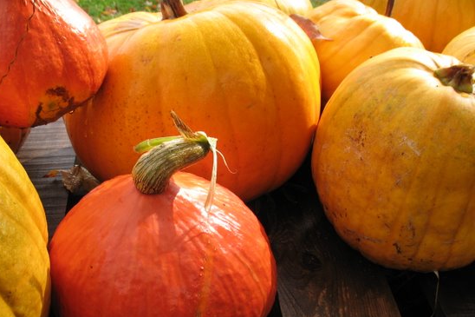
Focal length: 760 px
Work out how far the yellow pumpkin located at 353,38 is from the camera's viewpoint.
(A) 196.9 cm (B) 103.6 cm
(B)
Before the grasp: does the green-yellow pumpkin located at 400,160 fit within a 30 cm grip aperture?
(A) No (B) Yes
(B)
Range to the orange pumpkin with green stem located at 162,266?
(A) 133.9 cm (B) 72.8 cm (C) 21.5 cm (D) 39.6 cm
(B)
